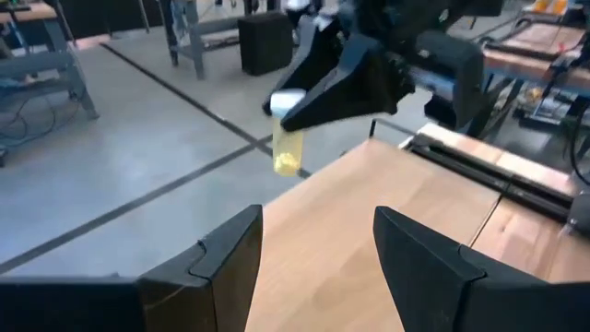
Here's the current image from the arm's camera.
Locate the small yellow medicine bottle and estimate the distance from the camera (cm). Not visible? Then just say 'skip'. (288,150), 22 centimeters
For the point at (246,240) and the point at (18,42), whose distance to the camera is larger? The point at (18,42).
